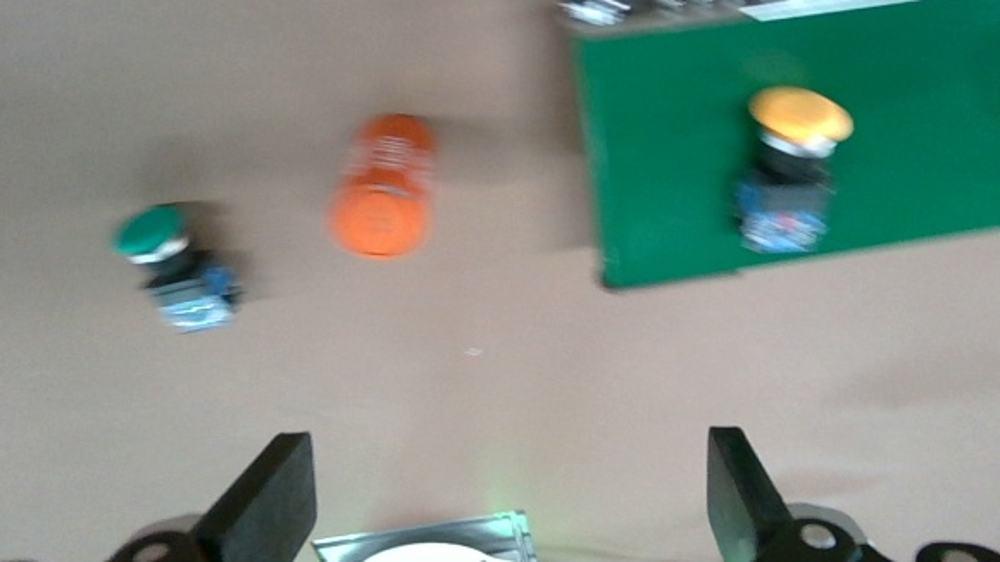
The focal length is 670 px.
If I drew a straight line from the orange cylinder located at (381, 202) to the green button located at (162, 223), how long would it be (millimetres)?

160 millimetres

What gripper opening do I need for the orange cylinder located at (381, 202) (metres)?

0.042 metres

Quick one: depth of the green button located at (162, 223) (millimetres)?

387 millimetres

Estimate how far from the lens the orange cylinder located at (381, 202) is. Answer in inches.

12.7 inches

